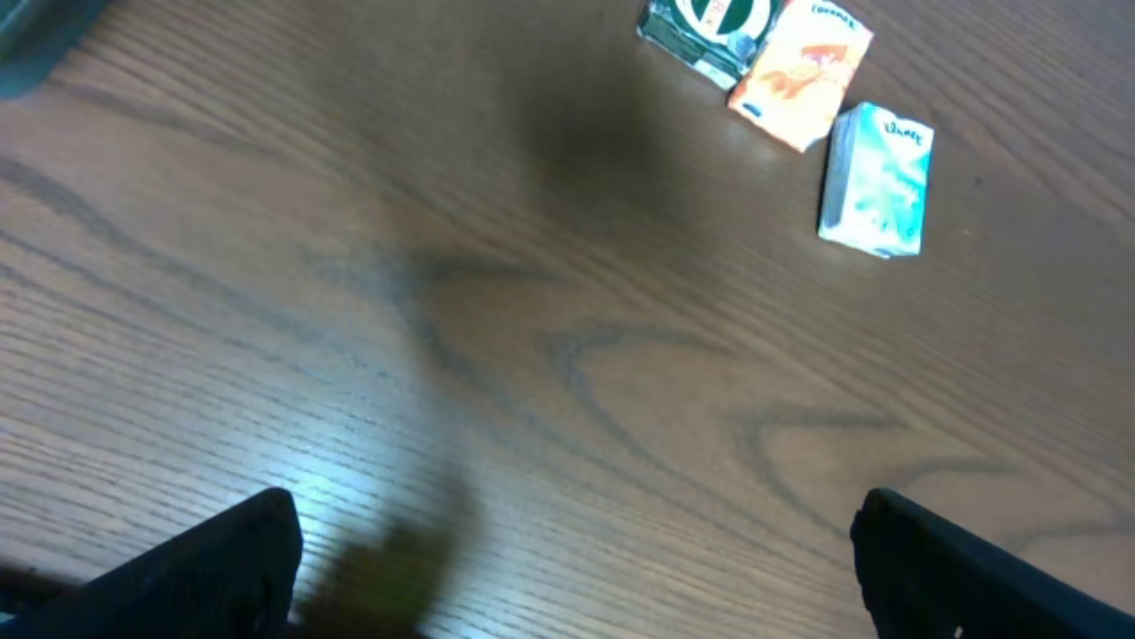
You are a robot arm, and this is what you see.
### Which way, right or left, should the snack bag seen at (790,91) be shifted to be centred horizontally in the image?
left

### Does the snack packet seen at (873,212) come in wider than 0.03 m? Yes or no?
yes

### So if the snack bag seen at (790,91) were to go to where the snack packet seen at (873,212) is, what's that move in the camera's left/right, up/down and forward/back? In m, please.
right: 0.047, down: 0.062 and forward: 0.006

